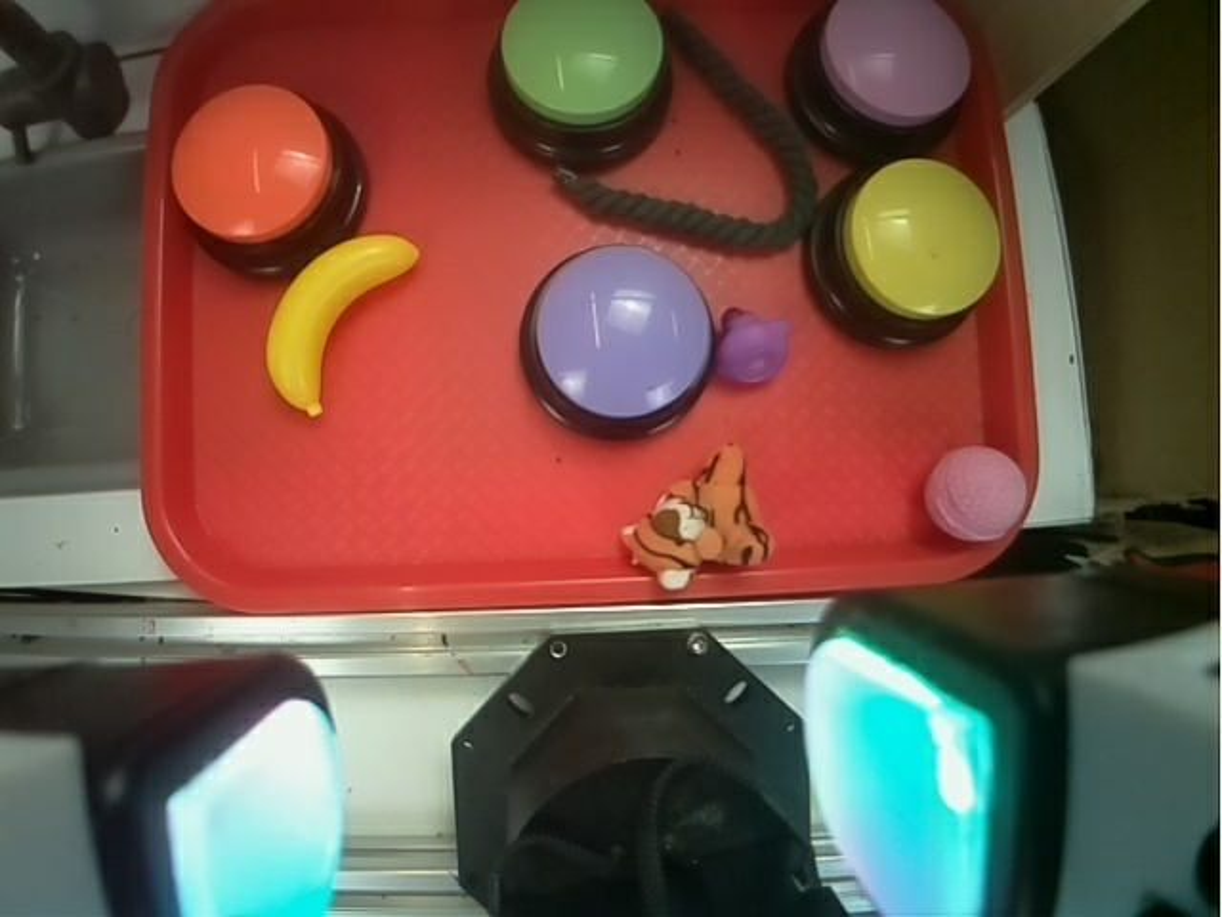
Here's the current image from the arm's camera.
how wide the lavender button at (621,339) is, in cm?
Looks like 8.0 centimetres.

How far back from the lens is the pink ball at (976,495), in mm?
It's about 258 millimetres away.

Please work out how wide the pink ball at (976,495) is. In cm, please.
Around 4.1 centimetres across.

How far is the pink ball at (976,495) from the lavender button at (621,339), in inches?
Looks like 6.4 inches.

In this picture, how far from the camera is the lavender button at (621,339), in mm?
Somewhere near 250 millimetres.

